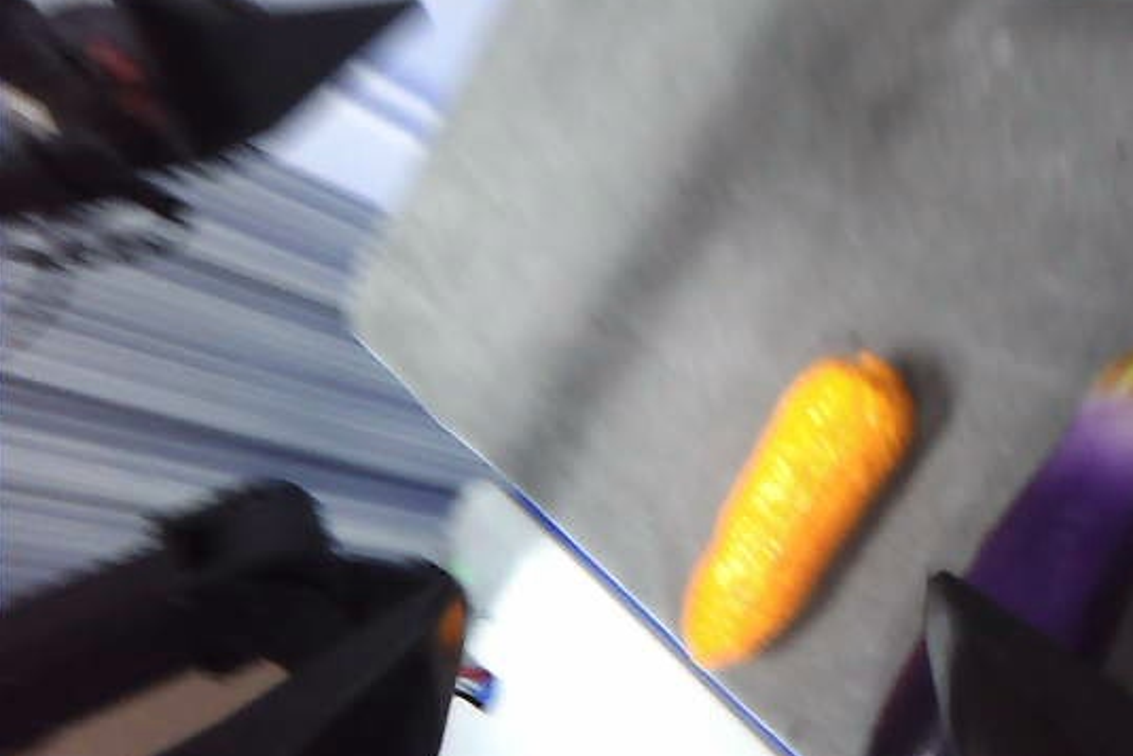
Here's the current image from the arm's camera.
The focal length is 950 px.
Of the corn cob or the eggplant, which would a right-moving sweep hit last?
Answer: the eggplant
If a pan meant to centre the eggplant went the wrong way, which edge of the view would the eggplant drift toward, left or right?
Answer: right
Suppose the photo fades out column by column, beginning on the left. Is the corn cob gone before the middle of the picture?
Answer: no
